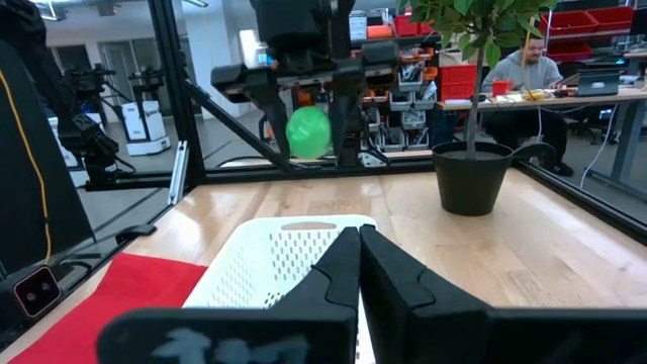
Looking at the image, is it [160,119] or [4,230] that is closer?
[4,230]

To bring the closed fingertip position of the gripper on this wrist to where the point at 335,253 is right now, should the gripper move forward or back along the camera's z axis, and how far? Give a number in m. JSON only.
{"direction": "back", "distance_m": 0.027}

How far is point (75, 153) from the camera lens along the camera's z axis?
72.3 centimetres

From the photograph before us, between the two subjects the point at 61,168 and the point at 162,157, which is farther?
the point at 162,157

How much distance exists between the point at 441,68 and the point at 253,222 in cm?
203.7

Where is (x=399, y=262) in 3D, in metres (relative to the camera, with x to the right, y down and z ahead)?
(0.017, 0.019, 0.076)

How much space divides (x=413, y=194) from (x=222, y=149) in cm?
311.4

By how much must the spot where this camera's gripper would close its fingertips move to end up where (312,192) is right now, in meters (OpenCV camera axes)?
(-0.035, 0.003, 0.553)

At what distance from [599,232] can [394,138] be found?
6.109 feet

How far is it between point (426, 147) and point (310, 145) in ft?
6.75

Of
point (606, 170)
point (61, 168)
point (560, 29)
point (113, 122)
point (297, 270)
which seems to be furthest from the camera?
point (113, 122)

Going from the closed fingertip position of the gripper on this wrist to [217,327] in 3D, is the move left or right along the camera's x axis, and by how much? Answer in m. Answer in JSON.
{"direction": "left", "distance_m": 0.022}

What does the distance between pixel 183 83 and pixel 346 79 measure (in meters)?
0.50

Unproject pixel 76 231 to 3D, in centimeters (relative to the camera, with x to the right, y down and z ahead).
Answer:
(-162.4, 31.9, 211.0)

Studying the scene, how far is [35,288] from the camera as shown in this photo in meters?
0.35

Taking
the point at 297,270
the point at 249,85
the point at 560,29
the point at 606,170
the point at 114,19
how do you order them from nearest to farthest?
1. the point at 249,85
2. the point at 297,270
3. the point at 606,170
4. the point at 560,29
5. the point at 114,19

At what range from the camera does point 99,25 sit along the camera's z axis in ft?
13.50

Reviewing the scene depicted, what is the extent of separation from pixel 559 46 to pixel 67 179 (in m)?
4.47

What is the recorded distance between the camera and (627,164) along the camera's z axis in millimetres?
2443

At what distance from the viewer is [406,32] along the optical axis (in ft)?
6.82

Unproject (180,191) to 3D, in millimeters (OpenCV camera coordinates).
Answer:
(-301, 20, 679)

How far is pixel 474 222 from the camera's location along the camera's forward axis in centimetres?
49.2

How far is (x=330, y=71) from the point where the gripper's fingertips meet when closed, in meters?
0.24

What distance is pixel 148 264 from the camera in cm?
40.8

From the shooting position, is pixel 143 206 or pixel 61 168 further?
pixel 143 206

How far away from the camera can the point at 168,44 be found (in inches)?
25.52

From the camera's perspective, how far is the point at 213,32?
4502 mm
